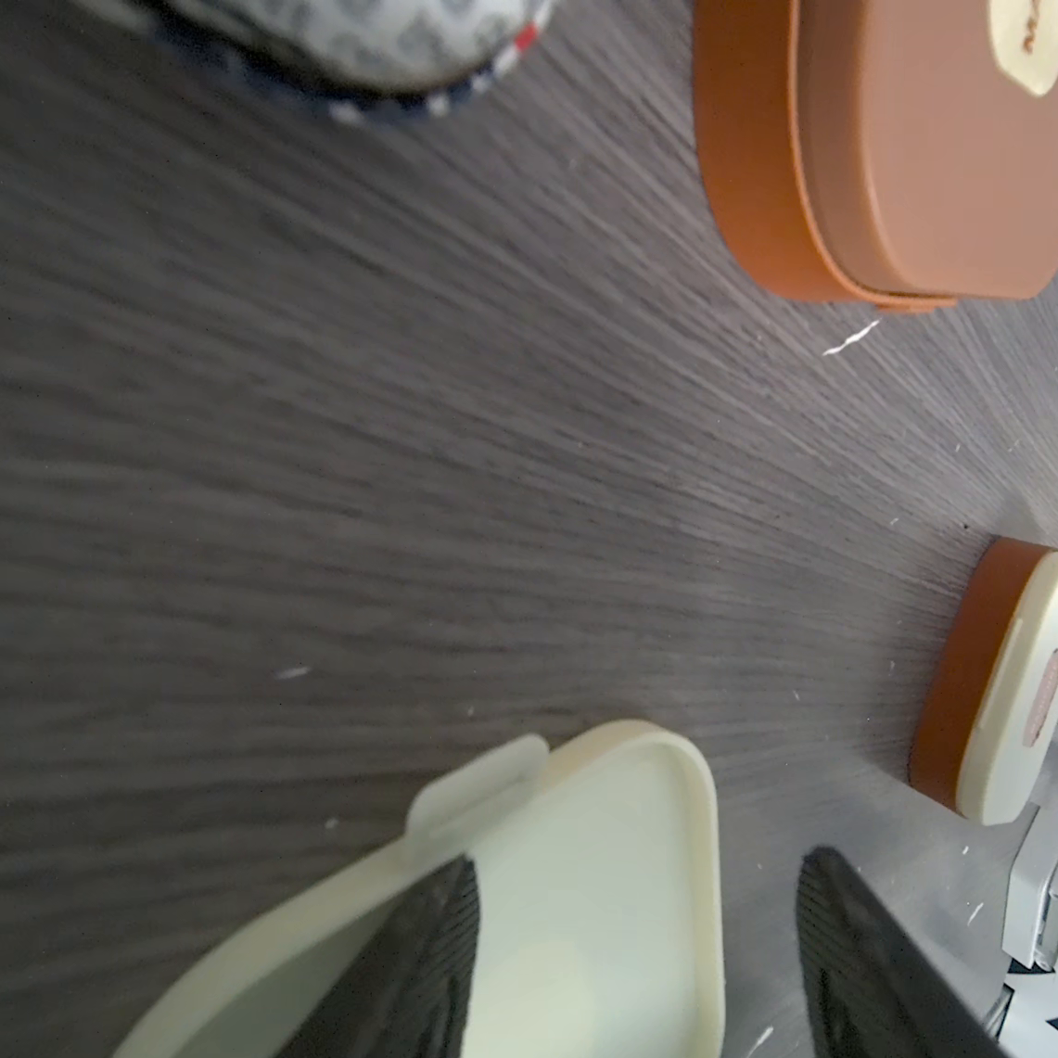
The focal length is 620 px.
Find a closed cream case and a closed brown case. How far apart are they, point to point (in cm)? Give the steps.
Closed cream case: pixel (1008, 682), depth: about 22.7 cm
Closed brown case: pixel (921, 143), depth: about 9.0 cm
Offset in the image plane: about 14.2 cm
Depth offset = 22.7 - 9.0 = 13.7 cm
Total distance = sqrt(offset in the image plane^2 + depth offset^2) = sqrt(14.2^2 + 13.7^2) = 19.7 cm
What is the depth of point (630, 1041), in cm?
13.6
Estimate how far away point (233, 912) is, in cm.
7.6
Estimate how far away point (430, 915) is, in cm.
7.9
